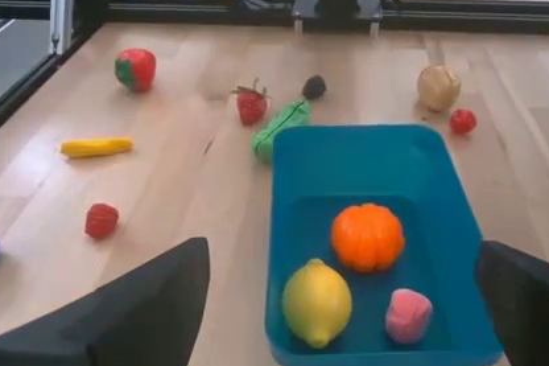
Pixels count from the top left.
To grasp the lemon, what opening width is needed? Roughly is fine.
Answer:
43 mm
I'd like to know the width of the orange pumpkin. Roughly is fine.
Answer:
50 mm
